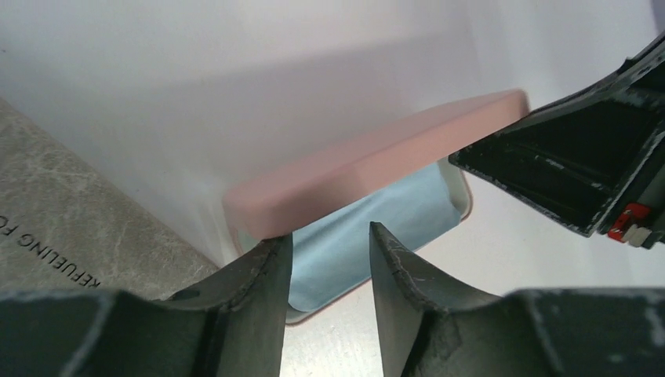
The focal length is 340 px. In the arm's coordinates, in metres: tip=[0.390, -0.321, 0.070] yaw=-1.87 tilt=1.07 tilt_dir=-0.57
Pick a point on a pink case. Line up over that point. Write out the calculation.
Pink case: at (275, 203)
Going straight down, the gripper lands at: (289, 231)
Gap right in the picture ≈ -0.031 m
Gap up in the picture ≈ 0.009 m
Picture right, in the arm's axes = (cos(yaw), sin(yaw)) = (cos(-1.87), sin(-1.87)) = (-0.295, -0.956)
Picture up, in the arm's axes = (-sin(yaw), cos(yaw)) = (0.956, -0.295)
Move = gap right · picture right + gap up · picture up = -0.031 · (-0.295, -0.956) + 0.009 · (0.956, -0.295) = (0.018, 0.027) m
Target = tip + move = (0.390, -0.321) + (0.018, 0.027) = (0.408, -0.294) m
Distance to move = √(0.018² + 0.027²) = 0.032 m
Lined up before moving (within 0.02 m)? 0.032 ≥ 0.02, so no
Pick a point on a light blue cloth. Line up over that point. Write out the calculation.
Light blue cloth: at (412, 206)
Going straight down, the gripper lands at: (289, 231)
Gap right in the picture ≈ 0.086 m
Gap up in the picture ≈ 0.016 m
Picture right, in the arm's axes = (cos(yaw), sin(yaw)) = (cos(-1.87), sin(-1.87)) = (-0.295, -0.956)
Picture up, in the arm's axes = (-sin(yaw), cos(yaw)) = (0.956, -0.295)
Move = gap right · picture right + gap up · picture up = 0.086 · (-0.295, -0.956) + 0.016 · (0.956, -0.295) = (-0.010, -0.087) m
Target = tip + move = (0.390, -0.321) + (-0.010, -0.087) = (0.380, -0.408) m
Distance to move = √((-0.010)² + (-0.087)²) = 0.088 m
Lined up before moving (within 0.02 m)? 0.088 ≥ 0.02, so no
